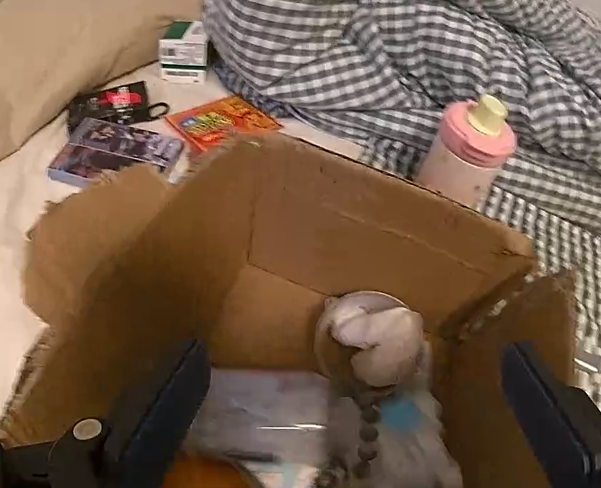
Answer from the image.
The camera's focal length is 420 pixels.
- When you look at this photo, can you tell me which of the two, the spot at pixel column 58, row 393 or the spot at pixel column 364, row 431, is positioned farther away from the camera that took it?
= spot at pixel column 364, row 431
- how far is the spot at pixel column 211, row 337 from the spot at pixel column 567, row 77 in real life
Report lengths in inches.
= 20.8
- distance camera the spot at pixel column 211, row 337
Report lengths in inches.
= 13.3
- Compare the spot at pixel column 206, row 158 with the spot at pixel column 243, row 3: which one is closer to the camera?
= spot at pixel column 206, row 158
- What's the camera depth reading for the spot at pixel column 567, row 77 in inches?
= 17.3
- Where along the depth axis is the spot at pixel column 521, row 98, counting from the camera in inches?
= 17.4
